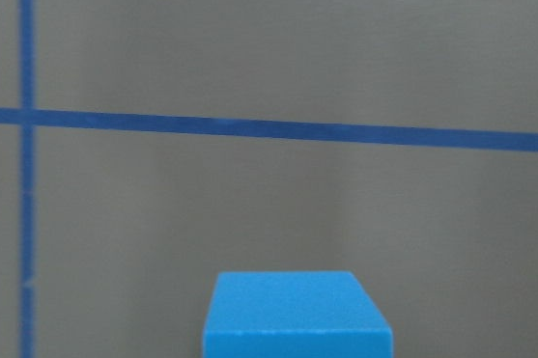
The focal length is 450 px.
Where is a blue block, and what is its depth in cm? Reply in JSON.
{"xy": [280, 327], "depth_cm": 11.5}
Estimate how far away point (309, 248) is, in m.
0.258
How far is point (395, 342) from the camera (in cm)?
25.4
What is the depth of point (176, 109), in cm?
26.6
